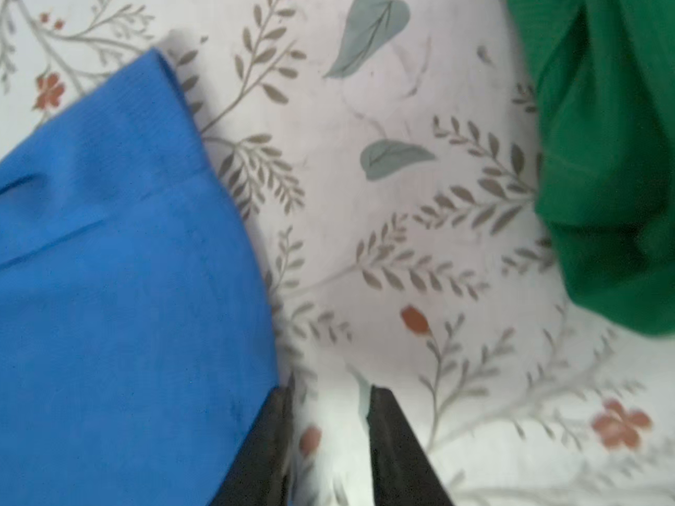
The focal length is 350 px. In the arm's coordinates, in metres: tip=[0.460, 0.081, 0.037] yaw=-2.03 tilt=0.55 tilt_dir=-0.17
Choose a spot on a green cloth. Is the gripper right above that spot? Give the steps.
Green cloth: at (673, 7)
Spot straight below the gripper: (337, 377)
Error right in the image ≈ 0.074 m
Error up in the image ≈ 0.086 m
Image right, in the arm's axes = (cos(yaw), sin(yaw)) = (cos(-2.03), sin(-2.03)) = (-0.443, -0.896)
Image up, in the arm's axes = (-sin(yaw), cos(yaw)) = (0.896, -0.443)
Move = error right × image right + error up × image up = 0.074 × (-0.443, -0.896) + 0.086 × (0.896, -0.443) = (0.044, -0.104) m
Goal = tip + move = (0.460, 0.081) + (0.044, -0.104) = (0.504, -0.023) m
Length of the move = √(0.044² + (-0.104)²) = 0.113 m
Lined up (within 0.02 m)? 0.113 ≥ 0.02, so no
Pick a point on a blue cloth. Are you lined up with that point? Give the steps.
Blue cloth: at (54, 346)
Spot straight below the gripper: (337, 377)
Error right in the image ≈ -0.103 m
Error up in the image ≈ 0.006 m
Image right, in the arm's axes = (cos(yaw), sin(yaw)) = (cos(-2.03), sin(-2.03)) = (-0.443, -0.896)
Image up, in the arm's axes = (-sin(yaw), cos(yaw)) = (0.896, -0.443)
Move = error right × image right + error up × image up = -0.103 × (-0.443, -0.896) + 0.006 × (0.896, -0.443) = (0.051, 0.090) m
Goal = tip + move = (0.460, 0.081) + (0.051, 0.090) = (0.511, 0.171) m
Length of the move = √(0.051² + 0.090²) = 0.103 m
Lined up (within 0.02 m)? 0.103 ≥ 0.02, so no
